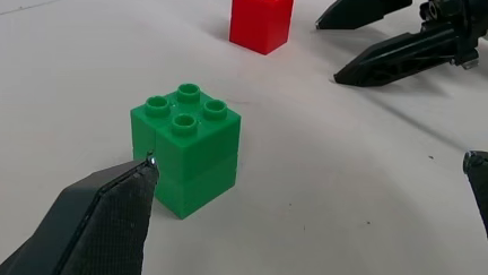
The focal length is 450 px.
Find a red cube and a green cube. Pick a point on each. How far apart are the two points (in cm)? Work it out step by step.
Red cube: at (260, 14), depth ≈ 28.7 cm
Green cube: at (186, 143), depth ≈ 16.1 cm
Offset across the image ≈ 8.8 cm
Depth offset = 28.7 - 16.1 = 12.6 cm
Total distance = √(offset across the image² + depth offset²) = √(8.8² + 12.6²) = 15.4 cm
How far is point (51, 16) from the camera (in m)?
0.307
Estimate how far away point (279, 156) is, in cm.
21.9
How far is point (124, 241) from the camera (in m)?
0.082
